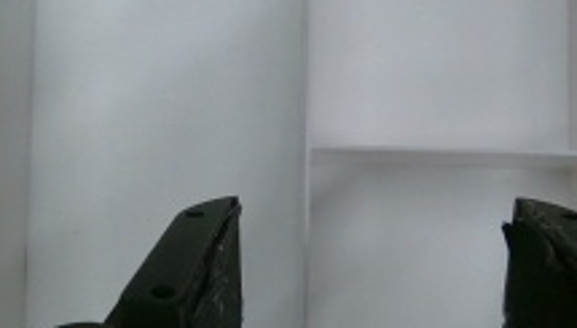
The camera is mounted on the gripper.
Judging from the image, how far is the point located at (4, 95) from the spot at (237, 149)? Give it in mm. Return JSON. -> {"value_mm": 59}
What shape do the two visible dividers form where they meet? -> They form a sideways T, with one divider branching off at a right angle from the other.
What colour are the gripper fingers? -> Black.
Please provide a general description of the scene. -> The view shows a plain, pale interior divided into compartments by thin partitions, with no loose objects visible inside. Two dark gripper fingers extend into the frame from the lower left and lower right.
